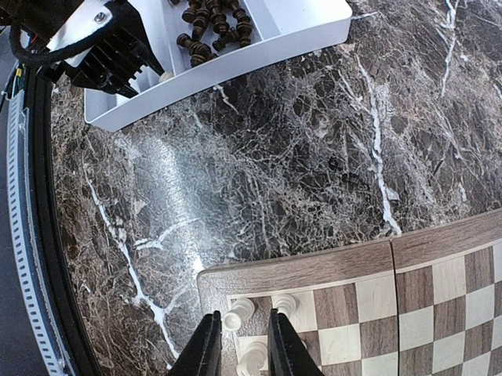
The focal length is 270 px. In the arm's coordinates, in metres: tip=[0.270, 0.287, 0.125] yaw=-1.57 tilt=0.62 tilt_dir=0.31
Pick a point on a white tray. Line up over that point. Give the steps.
White tray: at (276, 23)
Going straight down, the gripper lands at: (272, 281)
Offset right in the picture: about 0.009 m
Offset up in the picture: about 0.230 m
Picture right, in the arm's axes = (cos(yaw), sin(yaw)) = (cos(-1.57), sin(-1.57)) = (0.001, -1.000)
Picture up, in the arm's axes = (-sin(yaw), cos(yaw)) = (1.000, 0.001)
Move = offset right * picture right + offset up * picture up = 0.009 * (0.001, -1.000) + 0.230 * (1.000, 0.001) = (0.230, -0.009) m
Goal = tip + move = (0.270, 0.287) + (0.230, -0.009) = (0.500, 0.278) m
Distance to move = sqrt(0.230^2 + (-0.009)^2) = 0.230 m
Already lined up (within 0.02 m)? 0.230 >= 0.02, so no
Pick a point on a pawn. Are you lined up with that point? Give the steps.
Pawn: at (249, 364)
Going straight down, the gripper lands at: (272, 281)
Offset right in the picture: about -0.011 m
Offset up in the picture: about -0.057 m
Picture right, in the arm's axes = (cos(yaw), sin(yaw)) = (cos(-1.57), sin(-1.57)) = (0.001, -1.000)
Picture up, in the arm's axes = (-sin(yaw), cos(yaw)) = (1.000, 0.001)
Move = offset right * picture right + offset up * picture up = -0.011 * (0.001, -1.000) + (-0.057) * (1.000, 0.001) = (-0.057, 0.011) m
Goal = tip + move = (0.270, 0.287) + (-0.057, 0.011) = (0.213, 0.298) m
Distance to move = sqrt((-0.057)^2 + 0.011^2) = 0.058 m
Lined up (within 0.02 m)? 0.058 >= 0.02, so no
